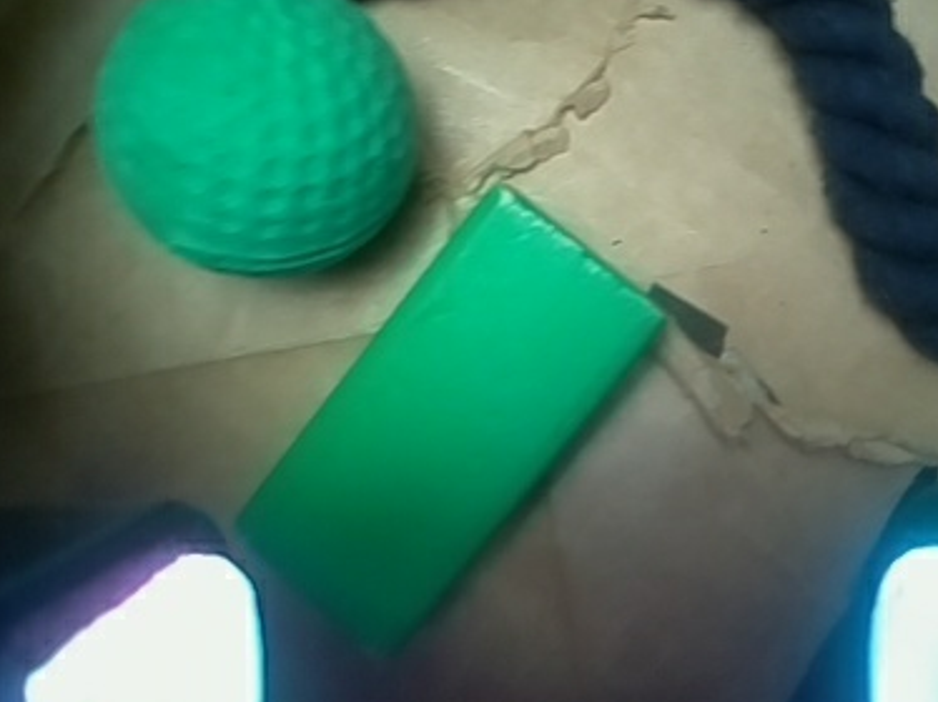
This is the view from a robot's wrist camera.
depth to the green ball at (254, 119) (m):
0.095
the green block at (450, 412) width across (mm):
31
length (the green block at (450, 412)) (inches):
2.4
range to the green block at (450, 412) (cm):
11.1
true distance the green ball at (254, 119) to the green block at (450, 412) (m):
0.045
